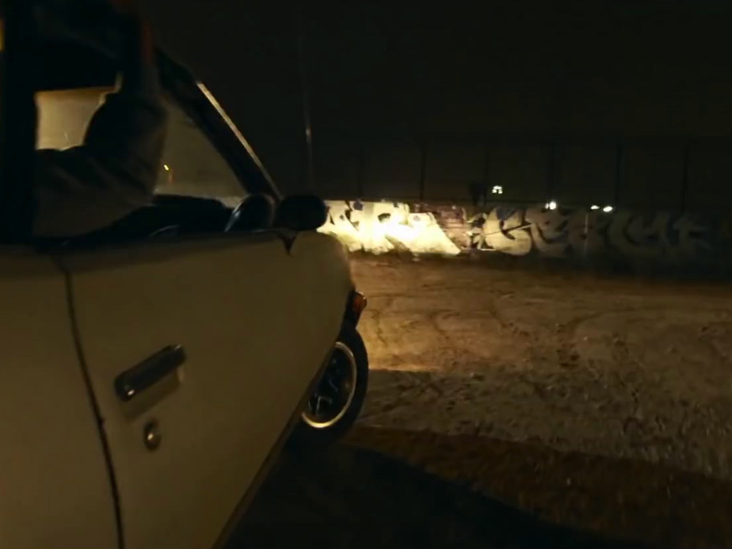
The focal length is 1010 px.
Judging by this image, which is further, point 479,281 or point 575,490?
point 479,281

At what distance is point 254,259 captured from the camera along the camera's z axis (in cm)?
318

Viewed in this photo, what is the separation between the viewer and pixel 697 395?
762 cm

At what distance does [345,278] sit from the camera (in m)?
4.83

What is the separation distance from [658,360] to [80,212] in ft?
26.3

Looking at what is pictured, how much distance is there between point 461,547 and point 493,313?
31.4 feet

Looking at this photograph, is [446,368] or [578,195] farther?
[578,195]

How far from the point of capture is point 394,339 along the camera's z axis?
34.0ft

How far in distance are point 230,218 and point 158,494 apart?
187 centimetres

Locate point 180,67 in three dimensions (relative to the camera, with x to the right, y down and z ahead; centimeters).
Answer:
(-65, -72, 354)

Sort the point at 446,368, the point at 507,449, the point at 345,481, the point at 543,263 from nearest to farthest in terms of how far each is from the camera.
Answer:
the point at 345,481
the point at 507,449
the point at 446,368
the point at 543,263

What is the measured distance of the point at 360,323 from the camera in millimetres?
11541

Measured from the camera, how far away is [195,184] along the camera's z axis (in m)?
4.74

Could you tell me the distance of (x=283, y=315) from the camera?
3440 millimetres

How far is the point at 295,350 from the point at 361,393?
6.07ft

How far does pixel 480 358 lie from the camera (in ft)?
30.2

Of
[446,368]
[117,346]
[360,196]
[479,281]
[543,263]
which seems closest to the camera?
[117,346]

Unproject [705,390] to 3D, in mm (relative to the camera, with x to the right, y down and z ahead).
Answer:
(2686, 915, 7872)

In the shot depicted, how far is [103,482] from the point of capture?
6.35 ft

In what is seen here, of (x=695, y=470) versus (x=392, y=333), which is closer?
(x=695, y=470)

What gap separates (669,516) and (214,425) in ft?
8.99

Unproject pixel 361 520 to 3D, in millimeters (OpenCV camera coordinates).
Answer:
(-18, 1052, 4300)

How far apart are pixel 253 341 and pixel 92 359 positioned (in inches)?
43.4
